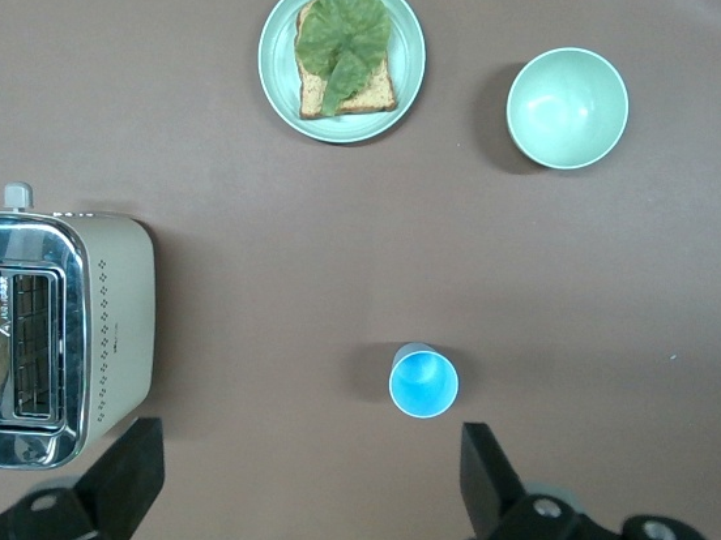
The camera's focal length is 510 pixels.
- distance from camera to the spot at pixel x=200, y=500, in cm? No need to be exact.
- The spot at pixel x=200, y=500 sits about 67 centimeters away.
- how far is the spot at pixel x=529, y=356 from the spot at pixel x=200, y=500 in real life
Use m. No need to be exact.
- ~0.47 meters
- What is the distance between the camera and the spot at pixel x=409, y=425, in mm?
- Depth: 661 millimeters.
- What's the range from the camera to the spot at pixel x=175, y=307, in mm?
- I'd estimate 646 millimeters.
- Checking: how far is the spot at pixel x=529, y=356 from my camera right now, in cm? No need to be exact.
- The depth is 65 centimeters.
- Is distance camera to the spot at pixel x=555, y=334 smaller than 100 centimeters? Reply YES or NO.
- YES
